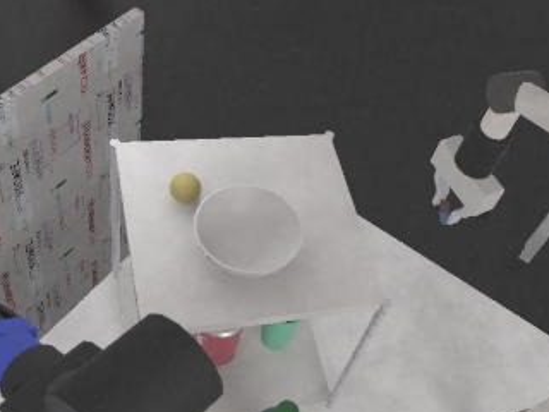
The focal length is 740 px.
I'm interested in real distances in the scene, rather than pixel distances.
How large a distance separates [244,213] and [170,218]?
9.2cm

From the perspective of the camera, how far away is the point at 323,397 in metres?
1.168

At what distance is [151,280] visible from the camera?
0.888 meters

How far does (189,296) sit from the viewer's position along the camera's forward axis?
883mm

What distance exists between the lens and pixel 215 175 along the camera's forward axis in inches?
39.43

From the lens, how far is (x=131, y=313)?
1.208 meters

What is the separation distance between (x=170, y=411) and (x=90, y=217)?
1197 mm

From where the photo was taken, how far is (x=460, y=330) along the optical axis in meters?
1.306

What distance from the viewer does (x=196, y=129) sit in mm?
2371

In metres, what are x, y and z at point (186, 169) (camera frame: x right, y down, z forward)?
(-0.116, -0.048, 1.000)

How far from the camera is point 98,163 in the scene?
1617 millimetres

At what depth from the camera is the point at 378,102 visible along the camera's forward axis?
102.22 inches

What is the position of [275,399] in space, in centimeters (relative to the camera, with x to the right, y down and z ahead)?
(0.1, 30.4, 115.4)

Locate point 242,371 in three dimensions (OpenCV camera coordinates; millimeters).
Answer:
(-50, 264, 1174)
